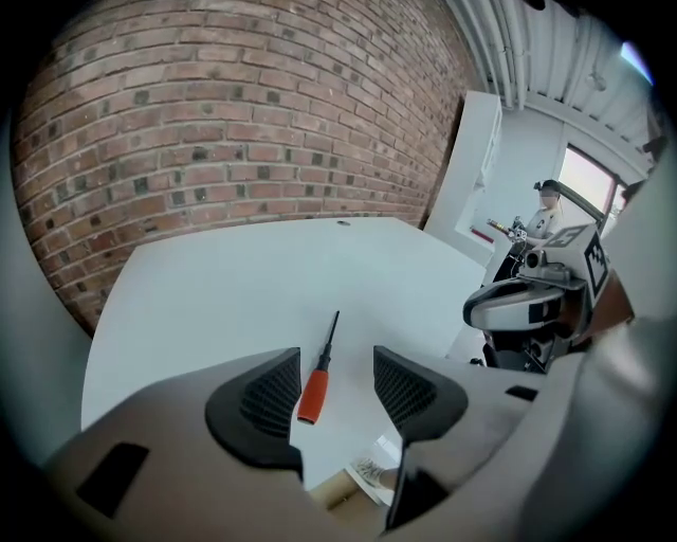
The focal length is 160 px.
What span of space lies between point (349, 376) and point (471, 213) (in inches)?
84.84

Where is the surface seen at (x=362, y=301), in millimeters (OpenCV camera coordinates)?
(50, 52, 308)

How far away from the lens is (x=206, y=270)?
287mm

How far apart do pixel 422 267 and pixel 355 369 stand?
0.407m

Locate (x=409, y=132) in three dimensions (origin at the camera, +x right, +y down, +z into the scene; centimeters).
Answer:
(40.3, -78.1, 66.5)

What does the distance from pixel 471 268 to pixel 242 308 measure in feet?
2.679

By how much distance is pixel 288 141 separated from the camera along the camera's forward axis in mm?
412

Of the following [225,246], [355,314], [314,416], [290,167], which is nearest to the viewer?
[314,416]

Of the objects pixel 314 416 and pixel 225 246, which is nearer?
pixel 314 416

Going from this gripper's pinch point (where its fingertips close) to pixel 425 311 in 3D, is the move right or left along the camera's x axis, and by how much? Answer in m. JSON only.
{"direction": "right", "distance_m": 0.185}

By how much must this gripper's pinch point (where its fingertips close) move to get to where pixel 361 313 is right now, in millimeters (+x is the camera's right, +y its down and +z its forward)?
(37, 17, 172)

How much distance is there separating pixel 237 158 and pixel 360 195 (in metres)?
0.552

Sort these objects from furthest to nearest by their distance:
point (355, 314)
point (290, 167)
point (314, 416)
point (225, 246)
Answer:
1. point (290, 167)
2. point (225, 246)
3. point (355, 314)
4. point (314, 416)

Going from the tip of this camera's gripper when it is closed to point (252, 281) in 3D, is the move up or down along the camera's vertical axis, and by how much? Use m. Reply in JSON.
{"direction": "up", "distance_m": 0.041}

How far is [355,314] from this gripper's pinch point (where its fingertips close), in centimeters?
17.0

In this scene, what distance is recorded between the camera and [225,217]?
1.430 feet

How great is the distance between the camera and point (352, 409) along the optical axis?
156 millimetres

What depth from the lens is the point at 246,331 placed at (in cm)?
21.0

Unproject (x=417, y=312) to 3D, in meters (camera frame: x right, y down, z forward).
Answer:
(0.168, 0.079, 0.309)

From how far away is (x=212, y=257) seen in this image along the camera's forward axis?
0.323m

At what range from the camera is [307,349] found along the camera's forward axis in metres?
0.209

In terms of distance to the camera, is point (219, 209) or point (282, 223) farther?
point (282, 223)

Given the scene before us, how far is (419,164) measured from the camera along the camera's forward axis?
2.847 feet

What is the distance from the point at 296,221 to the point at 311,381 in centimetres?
54.1

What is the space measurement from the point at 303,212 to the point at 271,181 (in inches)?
6.82

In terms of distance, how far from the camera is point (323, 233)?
53.1 centimetres

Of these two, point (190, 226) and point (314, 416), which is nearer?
point (314, 416)
